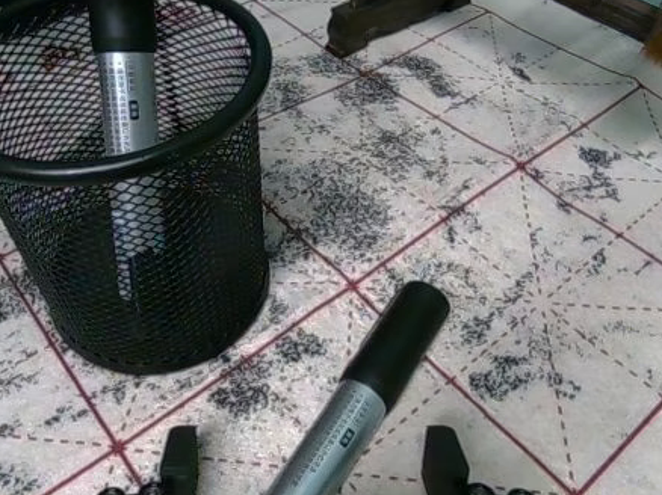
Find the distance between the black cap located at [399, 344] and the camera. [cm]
It's about 20 centimetres away.

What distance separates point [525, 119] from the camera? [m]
Somewhere near 0.30 metres.

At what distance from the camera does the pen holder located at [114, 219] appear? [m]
About 0.14 metres from the camera.

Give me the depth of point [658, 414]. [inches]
Estimated at 8 inches.

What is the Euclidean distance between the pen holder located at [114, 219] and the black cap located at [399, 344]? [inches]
4 inches or so.

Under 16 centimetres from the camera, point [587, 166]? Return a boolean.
false

